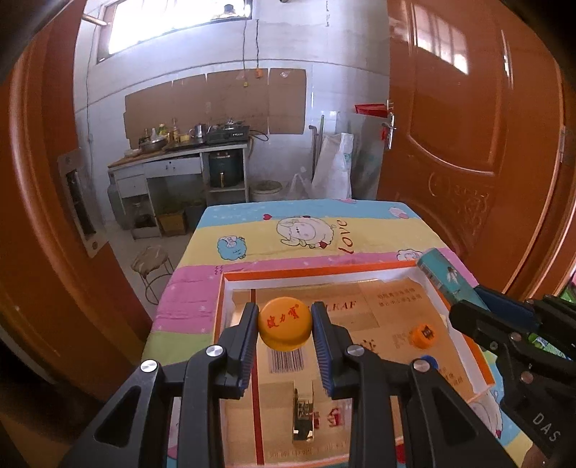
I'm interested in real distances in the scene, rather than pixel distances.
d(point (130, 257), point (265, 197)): 1.27 m
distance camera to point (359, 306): 0.27 m
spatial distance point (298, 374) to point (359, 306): 0.12 m
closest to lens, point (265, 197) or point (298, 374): point (298, 374)
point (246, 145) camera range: 1.41 m
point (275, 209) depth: 0.50 m
